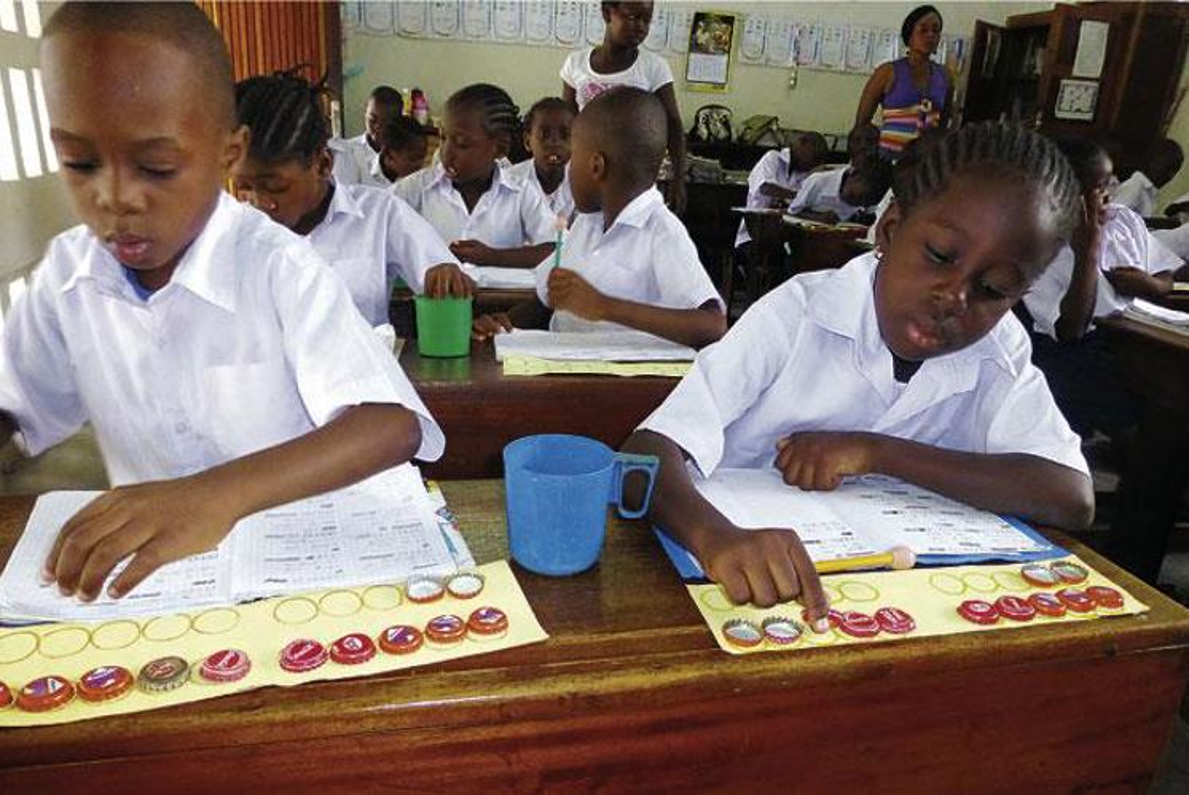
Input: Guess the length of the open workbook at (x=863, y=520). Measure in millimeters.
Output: 358 mm.
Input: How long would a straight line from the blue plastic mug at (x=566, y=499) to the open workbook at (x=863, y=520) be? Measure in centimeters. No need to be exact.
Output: 30 cm.
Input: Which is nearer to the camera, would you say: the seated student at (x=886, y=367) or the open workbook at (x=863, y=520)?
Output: The open workbook.
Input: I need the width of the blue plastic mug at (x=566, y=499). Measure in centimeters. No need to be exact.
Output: 10 cm.
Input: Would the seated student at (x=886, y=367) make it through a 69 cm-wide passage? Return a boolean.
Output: True
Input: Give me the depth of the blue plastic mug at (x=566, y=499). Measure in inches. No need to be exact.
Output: 35 in.
